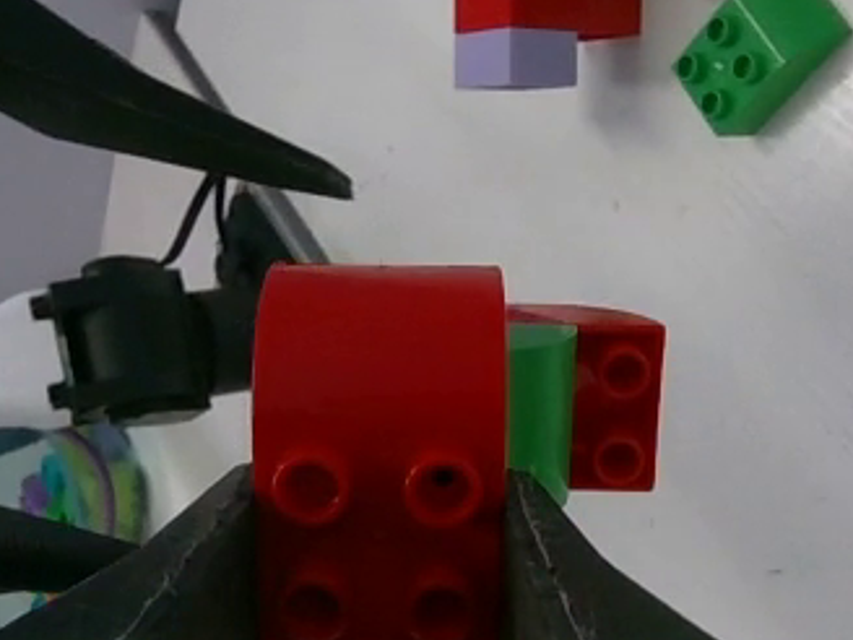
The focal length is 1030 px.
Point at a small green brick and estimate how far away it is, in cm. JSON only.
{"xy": [778, 24], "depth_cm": 31.1}
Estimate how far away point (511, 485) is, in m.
0.132
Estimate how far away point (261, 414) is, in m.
0.130
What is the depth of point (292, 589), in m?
0.129
